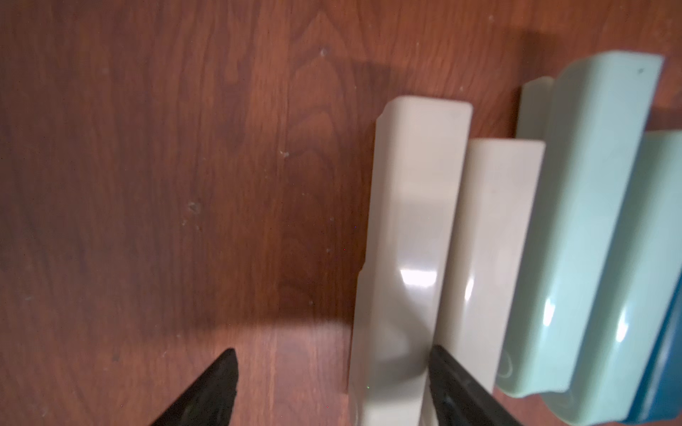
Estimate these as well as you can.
Laterally, the outermost beige bar at x=413, y=221 lies away from the gripper tips by 25 mm right.
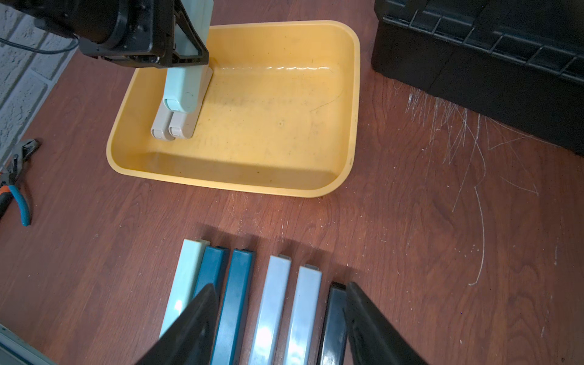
Laterally, the mint green pruning pliers at x=183, y=85 lies away from the gripper tips by 123 mm left.
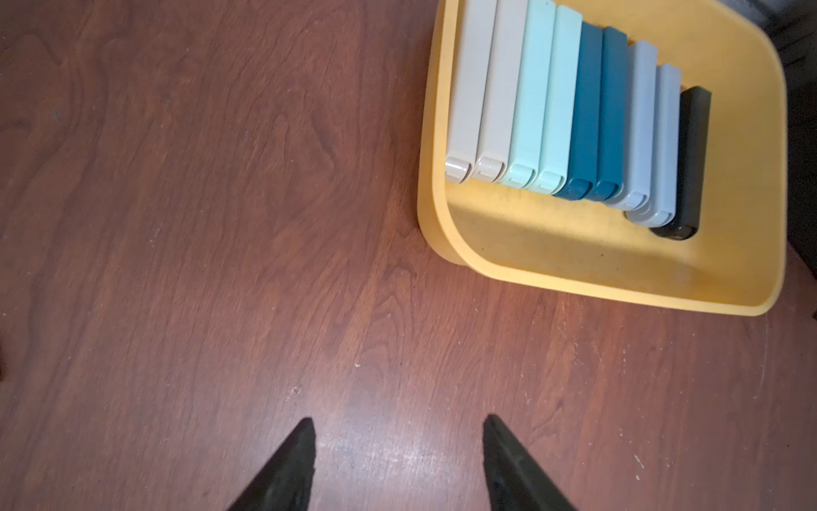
Laterally, the bars at x=566, y=111 lie away from the gripper tips by 134 mm right.
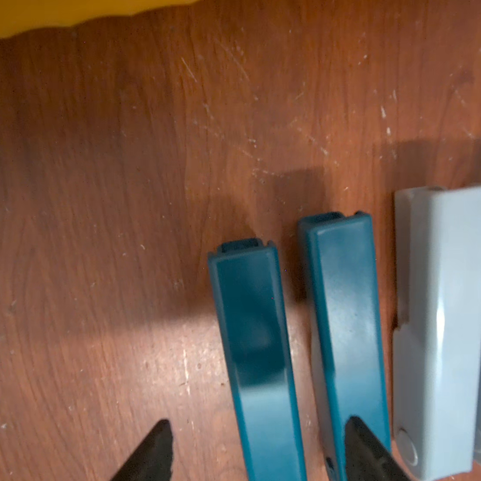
Laterally, the outermost teal bar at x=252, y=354 lies away from the gripper tips by 5 mm left.
